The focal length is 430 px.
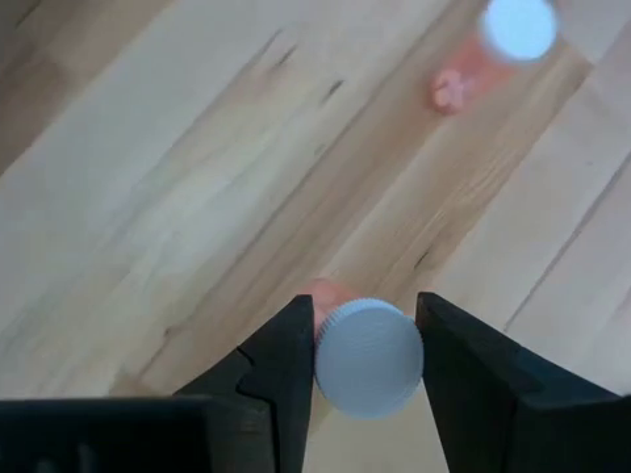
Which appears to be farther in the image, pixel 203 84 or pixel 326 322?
pixel 203 84

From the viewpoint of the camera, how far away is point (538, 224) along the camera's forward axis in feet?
0.695

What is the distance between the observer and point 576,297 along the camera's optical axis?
0.695 feet

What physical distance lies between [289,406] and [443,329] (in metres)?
0.034

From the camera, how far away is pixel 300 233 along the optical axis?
19.6 cm

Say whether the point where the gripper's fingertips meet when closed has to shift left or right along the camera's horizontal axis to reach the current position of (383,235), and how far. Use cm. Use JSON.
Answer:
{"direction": "right", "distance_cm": 2.0}

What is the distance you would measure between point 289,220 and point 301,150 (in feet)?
0.108

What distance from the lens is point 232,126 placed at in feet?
0.640

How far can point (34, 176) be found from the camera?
0.183 metres

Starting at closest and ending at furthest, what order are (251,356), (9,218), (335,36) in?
(251,356) → (9,218) → (335,36)

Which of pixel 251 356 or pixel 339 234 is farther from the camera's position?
pixel 339 234

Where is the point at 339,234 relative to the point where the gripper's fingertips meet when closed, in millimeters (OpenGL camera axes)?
(-1, 21, -90)

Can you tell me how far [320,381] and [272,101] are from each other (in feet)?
0.468

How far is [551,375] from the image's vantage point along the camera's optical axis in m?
0.064

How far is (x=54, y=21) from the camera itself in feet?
0.617

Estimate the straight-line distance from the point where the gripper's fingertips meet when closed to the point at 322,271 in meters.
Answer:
0.088

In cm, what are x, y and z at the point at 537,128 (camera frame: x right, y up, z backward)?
(11.3, 5.5, -21.5)

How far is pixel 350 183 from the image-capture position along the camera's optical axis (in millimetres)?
201

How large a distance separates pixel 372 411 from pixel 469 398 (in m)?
0.029

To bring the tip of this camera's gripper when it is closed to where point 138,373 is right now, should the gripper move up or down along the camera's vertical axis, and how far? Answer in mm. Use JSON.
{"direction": "down", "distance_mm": 39}

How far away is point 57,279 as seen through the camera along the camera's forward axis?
0.597ft

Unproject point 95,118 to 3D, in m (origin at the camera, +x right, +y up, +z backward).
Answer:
(-0.097, 0.052, -0.188)

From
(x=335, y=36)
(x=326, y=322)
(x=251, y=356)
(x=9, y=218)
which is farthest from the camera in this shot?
(x=335, y=36)

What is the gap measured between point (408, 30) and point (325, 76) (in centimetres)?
4.9

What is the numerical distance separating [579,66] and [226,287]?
21.2 centimetres

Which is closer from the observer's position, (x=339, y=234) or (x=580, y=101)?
(x=339, y=234)

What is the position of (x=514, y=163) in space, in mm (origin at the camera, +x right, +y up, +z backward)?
(100, 37, -212)
